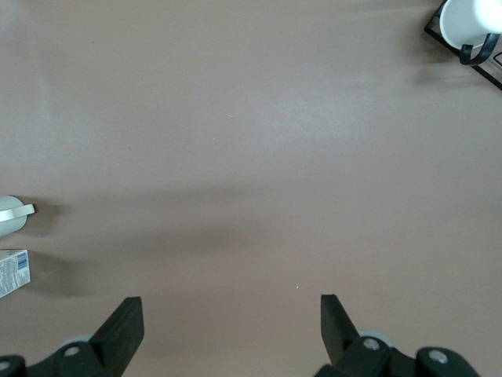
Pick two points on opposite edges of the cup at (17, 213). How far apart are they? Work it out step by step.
Real size ≈ 6.2 cm
Opposite edges: (17, 199), (17, 230)
Apparent size = 230 - 199 = 31 px
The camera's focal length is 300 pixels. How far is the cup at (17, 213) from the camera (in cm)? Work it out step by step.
Depth = focal length × real size / apparent size = 300 × 6.2 / 31 = 60.0 cm
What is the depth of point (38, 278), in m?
0.634
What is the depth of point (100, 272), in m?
0.629
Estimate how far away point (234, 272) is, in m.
0.623
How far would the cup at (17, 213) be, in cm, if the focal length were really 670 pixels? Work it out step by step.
Depth = focal length × real size / apparent size = 670 × 6.2 / 31 = 134.0 cm
